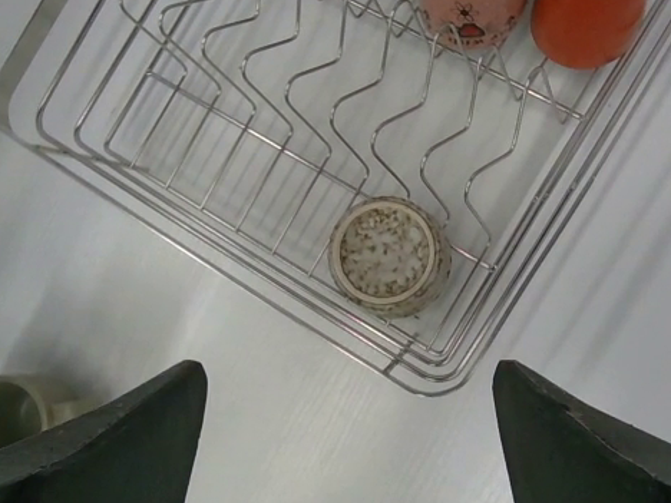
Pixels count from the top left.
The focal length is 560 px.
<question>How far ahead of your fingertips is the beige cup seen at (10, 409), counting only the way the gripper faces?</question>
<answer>0.109 meters</answer>
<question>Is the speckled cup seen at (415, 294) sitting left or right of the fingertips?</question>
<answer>Right</answer>
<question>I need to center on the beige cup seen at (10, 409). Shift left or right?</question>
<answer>Left</answer>
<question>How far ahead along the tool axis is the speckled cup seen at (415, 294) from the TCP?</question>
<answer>0.120 meters</answer>
